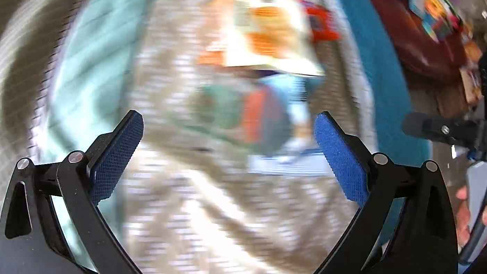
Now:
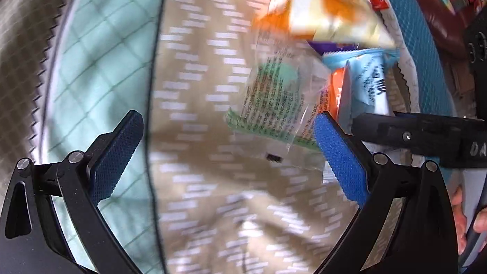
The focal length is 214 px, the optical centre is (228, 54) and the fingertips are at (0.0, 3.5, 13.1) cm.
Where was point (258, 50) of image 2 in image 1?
[210, 70]
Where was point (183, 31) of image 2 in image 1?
[153, 52]
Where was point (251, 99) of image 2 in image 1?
[197, 106]
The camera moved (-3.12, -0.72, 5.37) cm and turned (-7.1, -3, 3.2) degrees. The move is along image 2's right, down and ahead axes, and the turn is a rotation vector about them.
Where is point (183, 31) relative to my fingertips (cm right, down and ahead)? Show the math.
Same point in image 1: (153, 52)
Lens distortion: too large to triangulate
Depth by eye: about 15.3 cm
Right of the camera = (x - centre x) * depth / focal length = (183 - 228) * 15.3 / 214 = -3.2 cm
Down from the camera = (y - centre y) * depth / focal length = (31 - 54) * 15.3 / 214 = -1.6 cm
Offset = (right, down, depth) - fingertips = (-3.2, -1.6, 15.3) - (0.0, 3.5, 13.1) = (-3.2, -5.1, 2.2) cm
Between the fingers? no
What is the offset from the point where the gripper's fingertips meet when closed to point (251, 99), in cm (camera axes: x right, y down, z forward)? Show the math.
Same point in image 1: (197, 106)
Lens distortion: small
Corrected for the turn = (197, 106) rotated by (7.1, 3, -3.2) degrees = (211, 80)
Disparity in x = 211 - 251 = -40 px
Pixels from centre = 211 - 228 = -17 px
Depth = (focal length * move right - pixels from centre * move ahead) / disparity = (214 * (-3.12) - (-17) * 5.37) / (-40) = (-667.68 - (-91.29)) / (-40) = -576.39 / (-40) = 14.4 cm
Right of the camera = (x - centre x) * depth / focal length = (251 - 228) * 14.4 / 214 = 1.5 cm
Down from the camera = (y - centre y) * depth / focal length = (99 - 54) * 14.4 / 214 = 3.0 cm
Offset = (right, down, depth) - fingertips = (1.5, 3.0, 14.4) - (0.0, 3.5, 13.1) = (1.5, -0.5, 1.3) cm
Between the fingers? maybe
